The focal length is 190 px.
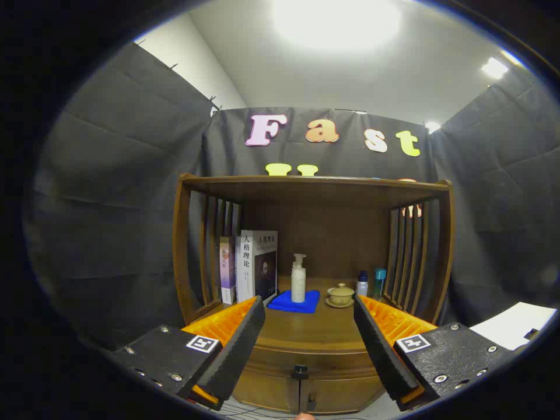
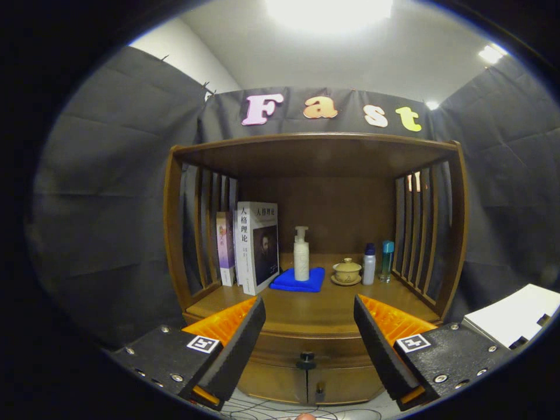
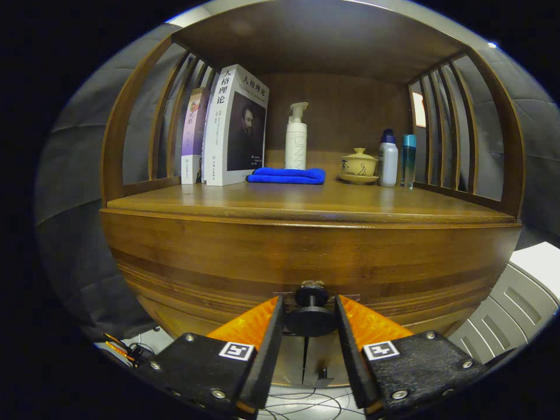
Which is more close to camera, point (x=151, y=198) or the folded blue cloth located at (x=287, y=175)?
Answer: Point (x=151, y=198).
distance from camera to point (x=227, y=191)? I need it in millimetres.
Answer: 243 mm.
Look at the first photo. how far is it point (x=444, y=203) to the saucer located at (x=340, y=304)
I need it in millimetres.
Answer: 421 mm.
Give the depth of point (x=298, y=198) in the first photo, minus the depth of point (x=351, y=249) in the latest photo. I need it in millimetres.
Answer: 359 mm.
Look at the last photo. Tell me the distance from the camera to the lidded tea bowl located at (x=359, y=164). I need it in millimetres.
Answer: 331 mm.
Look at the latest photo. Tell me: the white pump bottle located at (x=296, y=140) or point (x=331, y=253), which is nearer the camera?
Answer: Point (x=331, y=253).
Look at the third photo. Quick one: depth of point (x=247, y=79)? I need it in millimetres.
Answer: 282 mm.
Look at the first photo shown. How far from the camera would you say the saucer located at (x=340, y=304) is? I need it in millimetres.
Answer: 472 mm.
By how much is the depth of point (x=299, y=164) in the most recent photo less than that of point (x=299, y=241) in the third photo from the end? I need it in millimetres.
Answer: 282 mm.
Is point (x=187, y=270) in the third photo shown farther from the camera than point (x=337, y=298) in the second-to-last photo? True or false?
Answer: False.
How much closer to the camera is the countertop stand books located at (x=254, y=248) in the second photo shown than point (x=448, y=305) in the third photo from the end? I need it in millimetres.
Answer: 218 mm.
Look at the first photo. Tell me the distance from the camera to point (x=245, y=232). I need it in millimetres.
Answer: 476 mm.
